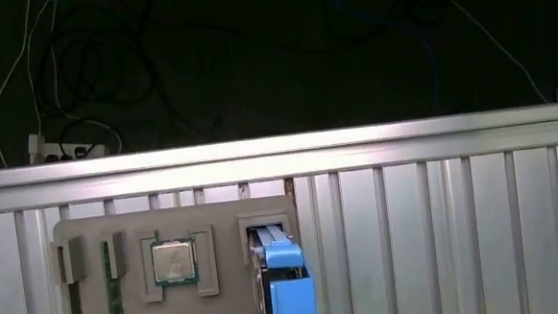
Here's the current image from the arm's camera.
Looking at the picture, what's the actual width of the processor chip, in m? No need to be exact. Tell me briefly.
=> Around 0.03 metres, I'd say.
